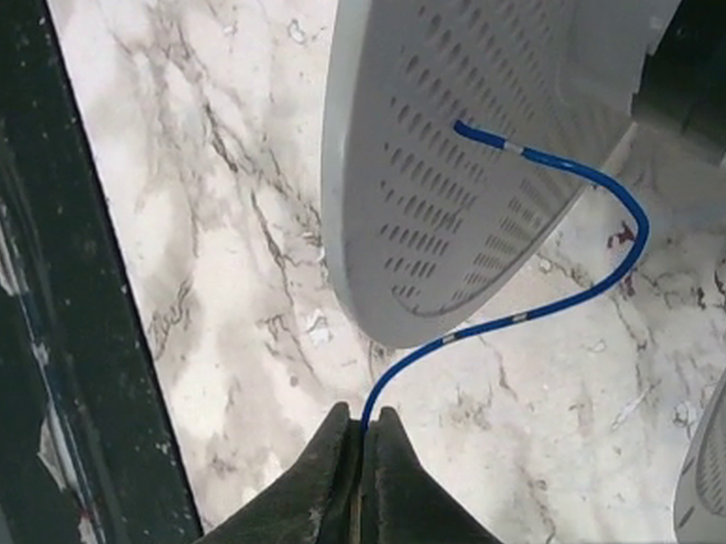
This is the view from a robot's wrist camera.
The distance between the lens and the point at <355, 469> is 106 millimetres.
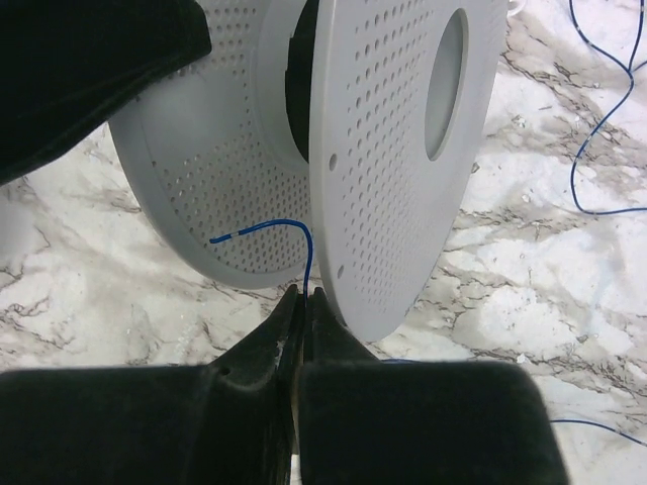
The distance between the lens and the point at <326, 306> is 119 millimetres.
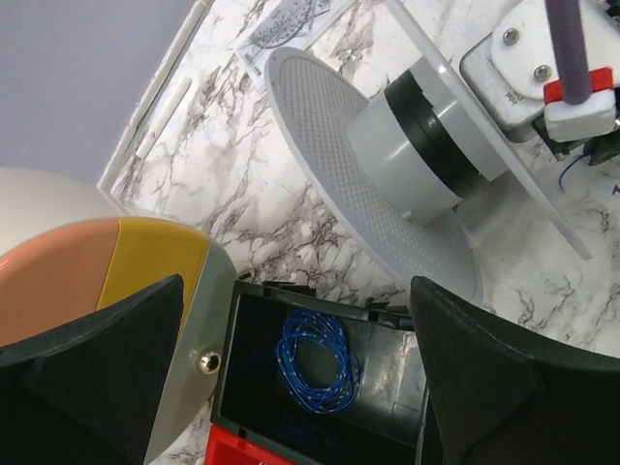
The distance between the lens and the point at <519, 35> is 141 millimetres.
